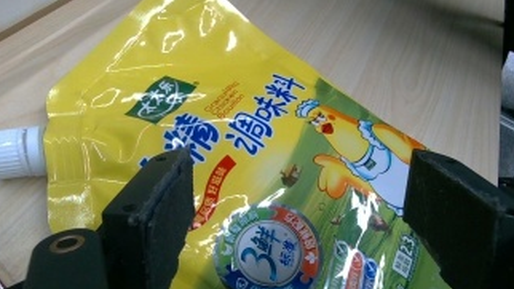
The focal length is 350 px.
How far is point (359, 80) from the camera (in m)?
0.24
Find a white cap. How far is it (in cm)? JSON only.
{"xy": [11, 146], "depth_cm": 13.6}
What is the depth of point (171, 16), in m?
0.19
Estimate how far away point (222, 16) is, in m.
0.20
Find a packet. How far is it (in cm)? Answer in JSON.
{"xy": [308, 267], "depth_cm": 13.6}
